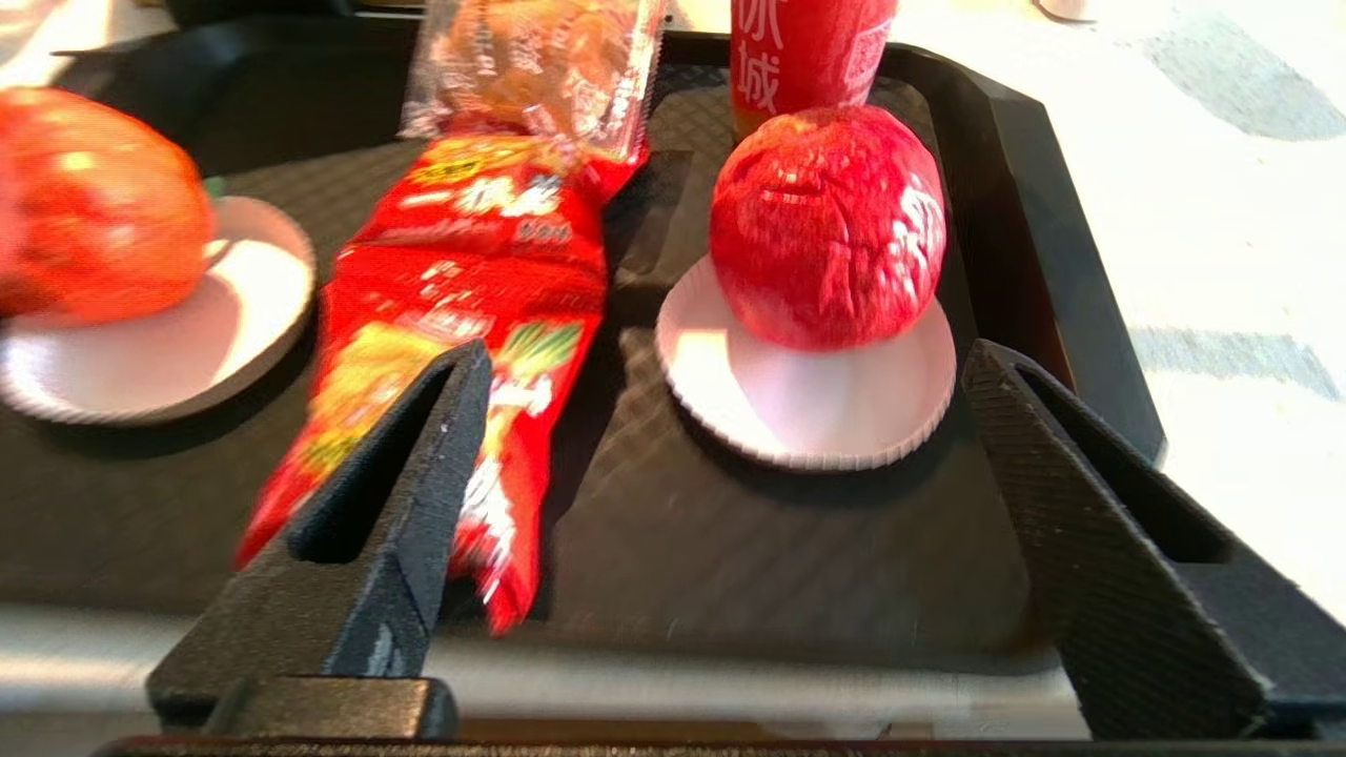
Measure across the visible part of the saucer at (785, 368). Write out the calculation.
Real size ≈ 10.6 cm
Edge pixels: (654, 342), (950, 401)
Size in the image = √((950 - 654)² + (401 - 342)²) = 302 px
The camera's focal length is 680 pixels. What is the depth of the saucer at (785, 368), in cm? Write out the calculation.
Depth = focal length × real size / size in the image = 680 × 10.6 / 302 = 23.9 cm
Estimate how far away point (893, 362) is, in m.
0.251
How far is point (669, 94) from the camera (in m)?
0.352
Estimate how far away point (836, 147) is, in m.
0.195
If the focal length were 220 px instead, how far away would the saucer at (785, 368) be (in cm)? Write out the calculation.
Depth = focal length × real size / size in the image = 220 × 10.6 / 302 = 7.7 cm
